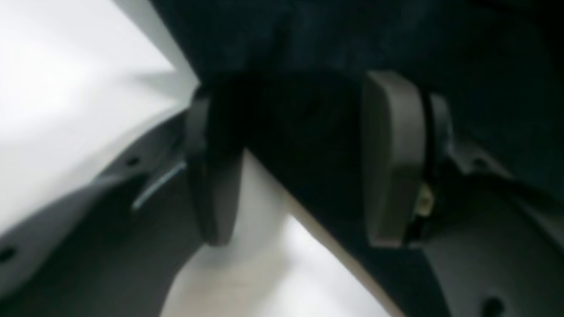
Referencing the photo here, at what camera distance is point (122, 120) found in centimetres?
11.3

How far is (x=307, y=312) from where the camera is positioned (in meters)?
0.134

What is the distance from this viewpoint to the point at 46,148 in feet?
0.349

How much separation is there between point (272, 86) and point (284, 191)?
3.2cm

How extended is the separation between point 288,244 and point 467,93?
0.088m

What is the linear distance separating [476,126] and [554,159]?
4.1cm

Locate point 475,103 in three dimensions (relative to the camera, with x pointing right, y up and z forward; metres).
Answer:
(0.075, 0.021, 0.149)

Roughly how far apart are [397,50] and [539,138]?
74 mm

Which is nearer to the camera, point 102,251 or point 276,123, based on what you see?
point 102,251

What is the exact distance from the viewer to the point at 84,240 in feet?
0.215

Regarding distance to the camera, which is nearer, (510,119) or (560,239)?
(560,239)

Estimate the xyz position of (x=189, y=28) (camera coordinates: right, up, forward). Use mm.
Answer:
(-25, 36, 111)

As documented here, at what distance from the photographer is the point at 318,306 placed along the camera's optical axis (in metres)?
0.135

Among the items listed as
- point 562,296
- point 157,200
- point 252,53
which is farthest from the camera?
point 252,53

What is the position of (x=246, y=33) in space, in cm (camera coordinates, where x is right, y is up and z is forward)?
(-1.0, 3.6, 11.6)

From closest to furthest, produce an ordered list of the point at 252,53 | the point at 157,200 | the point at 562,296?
the point at 562,296, the point at 157,200, the point at 252,53

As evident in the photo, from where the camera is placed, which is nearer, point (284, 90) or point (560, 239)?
point (560, 239)

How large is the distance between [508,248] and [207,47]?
0.088 m

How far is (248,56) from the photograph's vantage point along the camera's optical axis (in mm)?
117

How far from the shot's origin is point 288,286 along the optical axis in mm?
132

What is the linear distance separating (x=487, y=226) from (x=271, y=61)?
0.075 metres

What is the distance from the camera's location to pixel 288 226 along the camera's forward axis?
13.0cm

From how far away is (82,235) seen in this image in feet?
0.215
